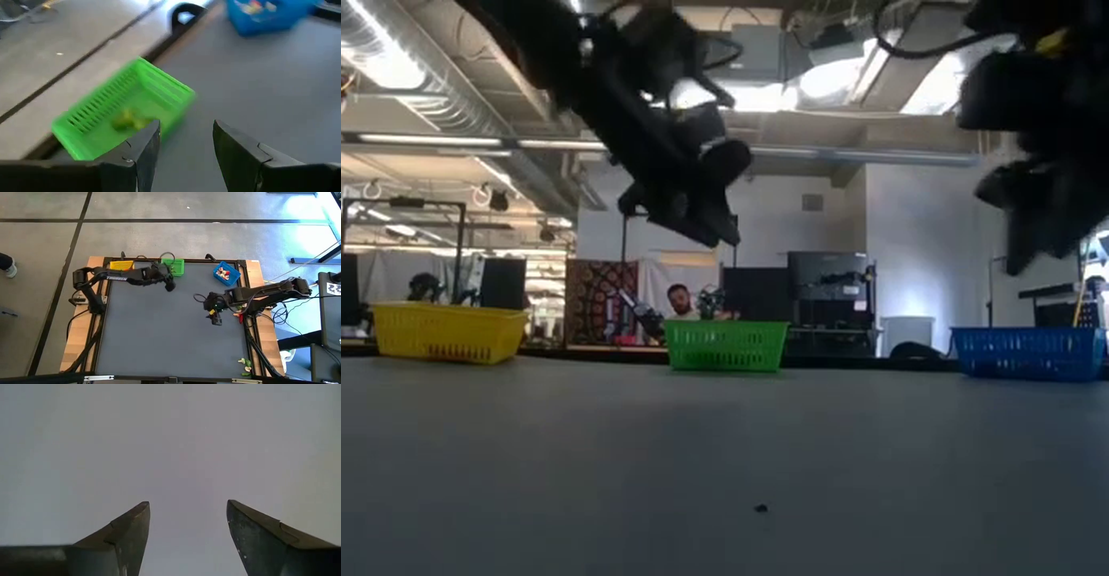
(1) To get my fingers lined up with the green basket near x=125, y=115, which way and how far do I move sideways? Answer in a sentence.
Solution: The TCP must translate sideways to align with the green basket near x=125, y=115, by 3.0 inches left.
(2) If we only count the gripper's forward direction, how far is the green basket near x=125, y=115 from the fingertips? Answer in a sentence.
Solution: The approach-axis offset between the TCP and the green basket near x=125, y=115 is 4.9 inches.
